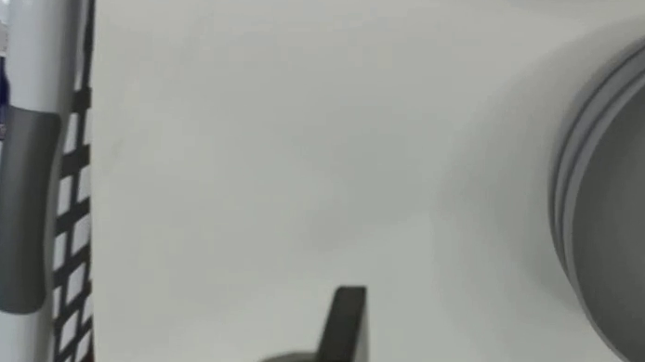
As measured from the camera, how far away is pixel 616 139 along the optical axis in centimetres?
33.5

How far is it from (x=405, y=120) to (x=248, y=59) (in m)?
0.091

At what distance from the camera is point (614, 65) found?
13.52 inches

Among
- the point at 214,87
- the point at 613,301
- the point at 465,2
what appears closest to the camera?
the point at 613,301

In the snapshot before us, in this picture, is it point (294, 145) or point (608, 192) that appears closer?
point (608, 192)

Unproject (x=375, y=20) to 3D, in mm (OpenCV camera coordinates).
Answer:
(29, -85, 370)

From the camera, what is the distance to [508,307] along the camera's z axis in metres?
0.406

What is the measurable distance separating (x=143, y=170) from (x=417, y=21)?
0.178 meters

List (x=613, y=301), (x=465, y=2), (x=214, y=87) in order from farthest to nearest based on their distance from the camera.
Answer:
1. (x=214, y=87)
2. (x=465, y=2)
3. (x=613, y=301)

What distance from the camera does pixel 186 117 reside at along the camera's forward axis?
0.400 m

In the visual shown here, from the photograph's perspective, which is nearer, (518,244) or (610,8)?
(610,8)

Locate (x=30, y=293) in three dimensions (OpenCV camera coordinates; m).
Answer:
(-0.162, 0.064, 0.408)

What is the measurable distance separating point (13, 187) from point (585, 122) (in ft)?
0.970

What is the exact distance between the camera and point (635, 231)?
350 mm

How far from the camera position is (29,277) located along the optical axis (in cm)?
40.4

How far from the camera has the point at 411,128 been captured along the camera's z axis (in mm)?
383

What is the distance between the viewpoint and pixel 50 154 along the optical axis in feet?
1.280

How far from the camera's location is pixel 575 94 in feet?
1.196

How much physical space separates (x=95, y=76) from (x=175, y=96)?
0.044m

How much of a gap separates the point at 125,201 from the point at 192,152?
0.052 meters

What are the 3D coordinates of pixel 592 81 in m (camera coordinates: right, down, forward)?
(0.147, -0.055, 0.361)

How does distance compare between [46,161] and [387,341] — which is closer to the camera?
[46,161]

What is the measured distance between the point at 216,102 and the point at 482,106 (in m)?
0.148
